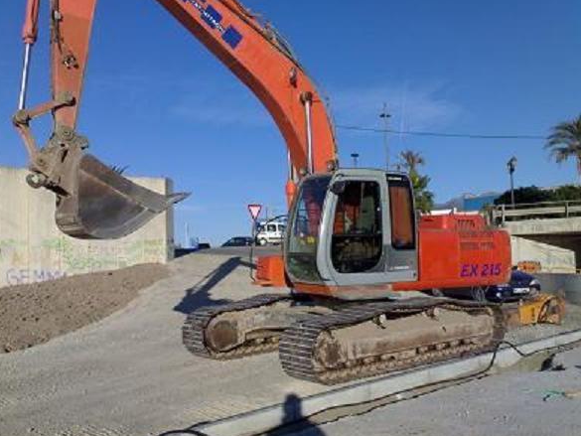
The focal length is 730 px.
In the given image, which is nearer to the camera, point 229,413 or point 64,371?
point 229,413

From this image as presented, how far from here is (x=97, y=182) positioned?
8.16 meters

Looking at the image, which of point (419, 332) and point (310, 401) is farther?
point (419, 332)

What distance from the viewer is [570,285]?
727 inches

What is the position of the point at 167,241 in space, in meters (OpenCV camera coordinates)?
(-4.08, 0.79, 24.05)

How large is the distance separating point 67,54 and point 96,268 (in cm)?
1470

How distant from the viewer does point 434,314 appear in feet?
33.5

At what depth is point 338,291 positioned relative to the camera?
9.34 metres

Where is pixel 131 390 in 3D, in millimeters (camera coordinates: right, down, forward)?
(-1880, 2045, 8583)

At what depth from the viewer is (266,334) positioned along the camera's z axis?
34.6 ft

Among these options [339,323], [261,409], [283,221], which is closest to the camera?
[261,409]

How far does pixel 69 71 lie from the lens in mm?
8513

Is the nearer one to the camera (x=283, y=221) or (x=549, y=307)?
(x=283, y=221)

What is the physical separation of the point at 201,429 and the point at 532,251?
31.7 m

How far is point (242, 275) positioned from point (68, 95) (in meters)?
13.8

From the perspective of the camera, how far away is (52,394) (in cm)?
851

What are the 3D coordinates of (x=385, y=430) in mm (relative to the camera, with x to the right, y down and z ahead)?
(846, 1886, 6433)

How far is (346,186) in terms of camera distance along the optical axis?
957 centimetres

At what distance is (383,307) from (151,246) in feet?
50.3

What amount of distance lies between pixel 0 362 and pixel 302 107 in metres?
6.04

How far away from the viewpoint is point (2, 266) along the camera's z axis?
20847 millimetres

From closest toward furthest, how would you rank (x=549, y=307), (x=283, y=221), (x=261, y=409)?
(x=261, y=409) → (x=283, y=221) → (x=549, y=307)

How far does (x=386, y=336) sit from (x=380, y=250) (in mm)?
1141
